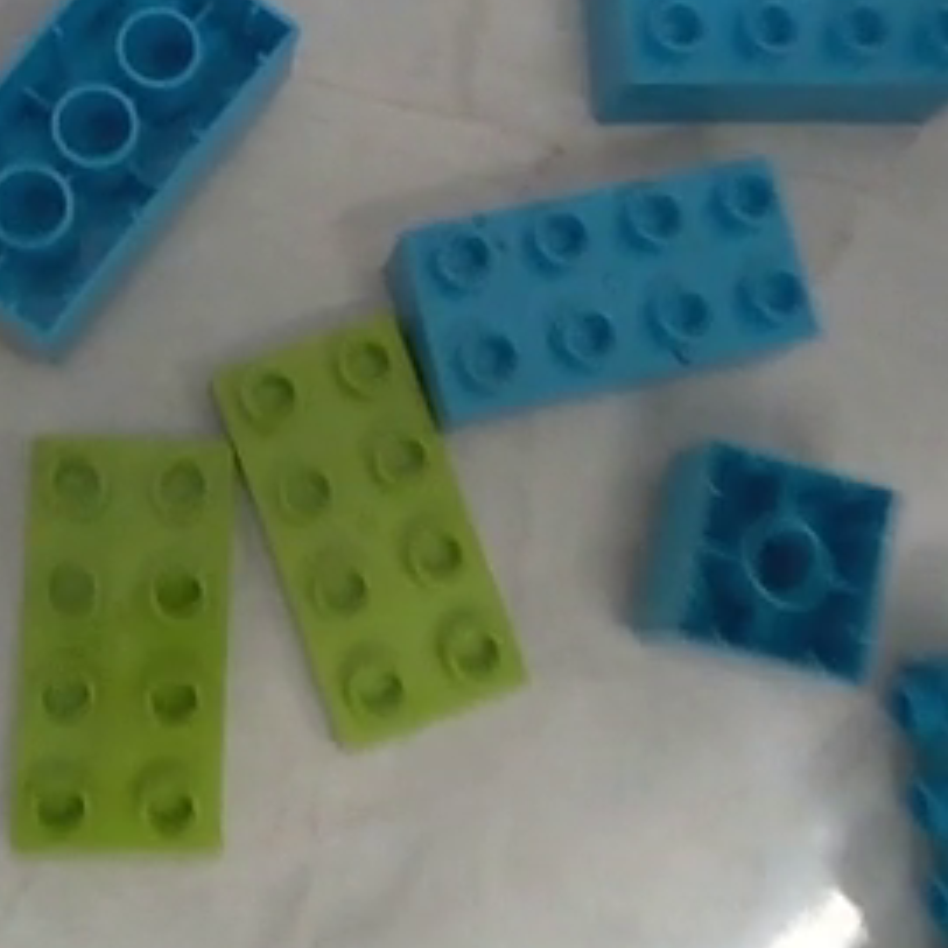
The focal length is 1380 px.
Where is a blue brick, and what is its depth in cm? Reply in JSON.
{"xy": [162, 57], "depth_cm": 22.2}
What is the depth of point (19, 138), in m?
0.21
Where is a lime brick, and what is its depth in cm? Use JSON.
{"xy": [348, 470], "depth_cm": 21.8}
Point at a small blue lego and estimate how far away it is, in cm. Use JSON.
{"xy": [767, 557], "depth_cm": 21.6}
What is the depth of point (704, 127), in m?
0.24
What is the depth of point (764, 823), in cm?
22.7
